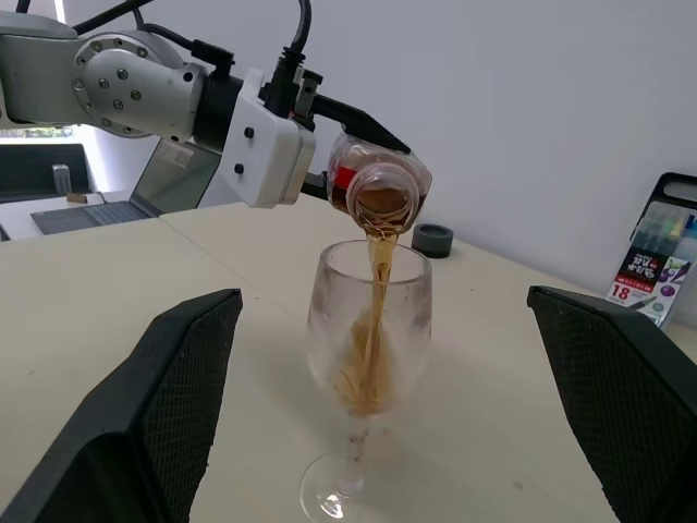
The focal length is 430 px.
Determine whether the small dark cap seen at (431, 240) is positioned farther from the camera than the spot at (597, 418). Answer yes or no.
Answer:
yes
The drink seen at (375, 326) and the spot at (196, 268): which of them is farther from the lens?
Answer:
The farther one is the spot at (196, 268).
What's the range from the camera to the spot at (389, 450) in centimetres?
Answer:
Close to 31.3 centimetres.
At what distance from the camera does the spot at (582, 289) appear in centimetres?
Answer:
About 59.8 centimetres.
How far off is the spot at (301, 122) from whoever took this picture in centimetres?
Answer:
Estimated at 25.0 centimetres.
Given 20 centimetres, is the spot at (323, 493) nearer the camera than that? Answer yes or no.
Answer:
no
